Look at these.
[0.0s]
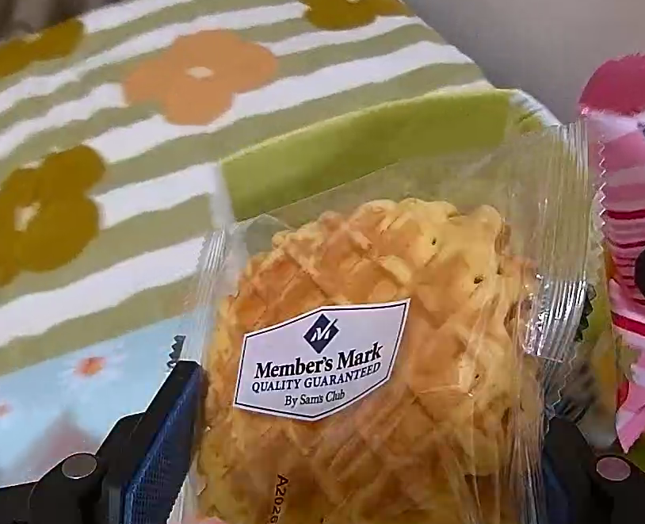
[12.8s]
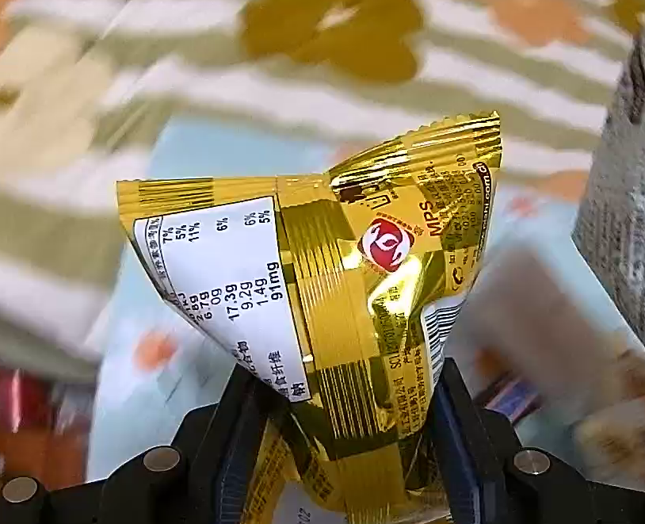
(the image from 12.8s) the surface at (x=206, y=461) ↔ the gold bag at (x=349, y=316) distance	3.7 cm
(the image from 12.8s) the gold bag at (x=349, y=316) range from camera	8.9 cm
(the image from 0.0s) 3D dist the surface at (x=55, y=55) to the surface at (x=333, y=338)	108.7 cm
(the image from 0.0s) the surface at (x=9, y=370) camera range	51.0 cm
